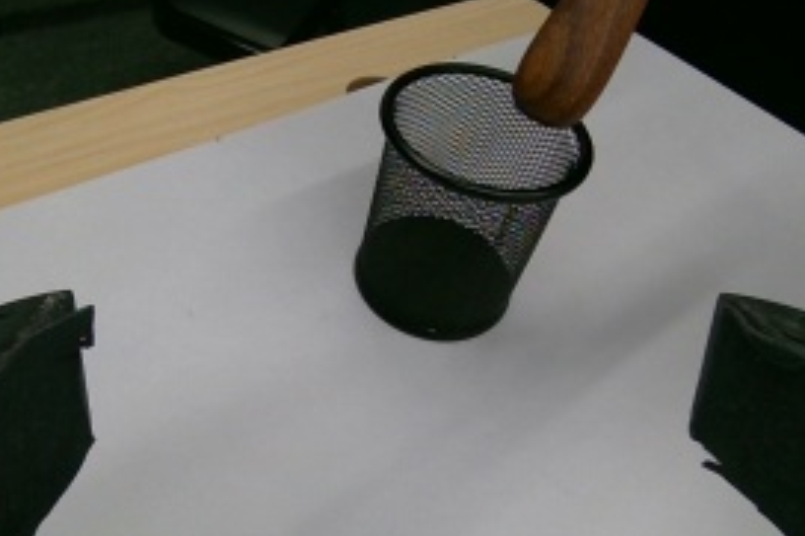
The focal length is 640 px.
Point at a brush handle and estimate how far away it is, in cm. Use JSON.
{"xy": [572, 54], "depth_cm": 21.5}
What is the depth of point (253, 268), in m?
0.33
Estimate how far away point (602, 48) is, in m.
0.21
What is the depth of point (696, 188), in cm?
42.6
